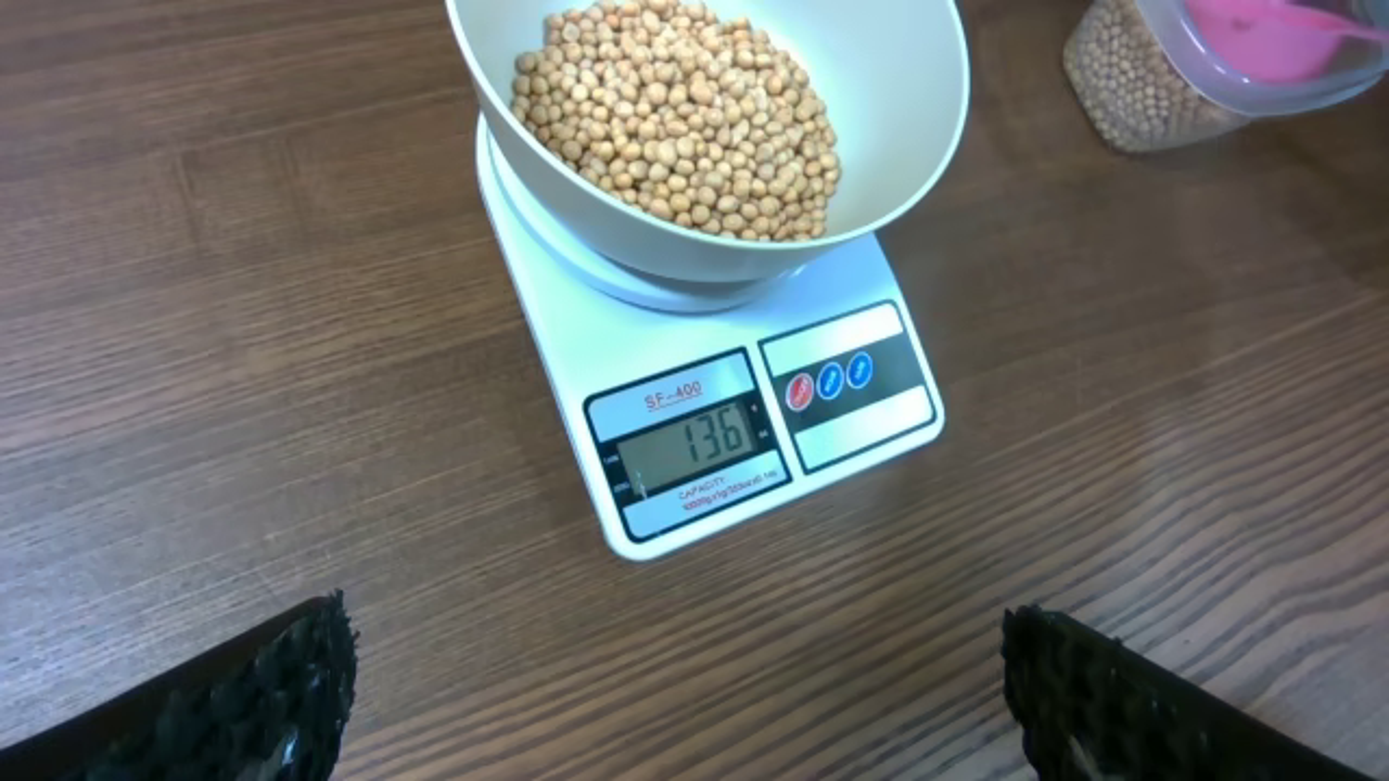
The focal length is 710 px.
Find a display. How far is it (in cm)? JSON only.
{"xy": [706, 437], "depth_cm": 26.3}
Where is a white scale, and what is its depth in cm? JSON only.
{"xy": [745, 389], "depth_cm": 27.1}
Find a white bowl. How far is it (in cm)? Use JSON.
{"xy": [880, 46], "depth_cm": 26.3}
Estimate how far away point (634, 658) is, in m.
0.254
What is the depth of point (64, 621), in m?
0.214
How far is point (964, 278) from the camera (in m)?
0.339
